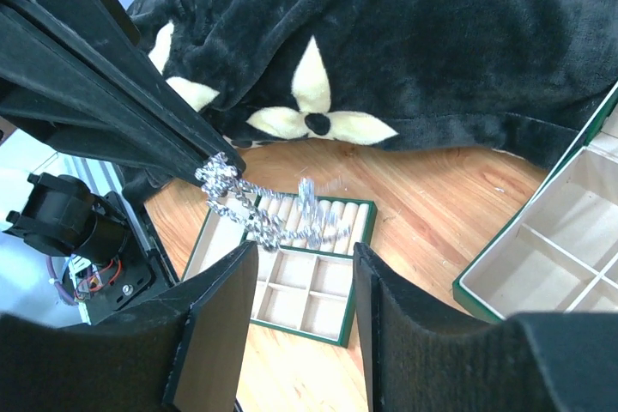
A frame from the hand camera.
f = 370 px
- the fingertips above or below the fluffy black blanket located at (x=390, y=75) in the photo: below
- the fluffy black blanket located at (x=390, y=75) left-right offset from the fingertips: 7.3 cm to the right
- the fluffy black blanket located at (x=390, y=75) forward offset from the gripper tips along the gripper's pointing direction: 23.2 cm
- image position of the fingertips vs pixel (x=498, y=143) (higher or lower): lower
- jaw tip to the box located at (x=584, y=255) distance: 30.5 cm
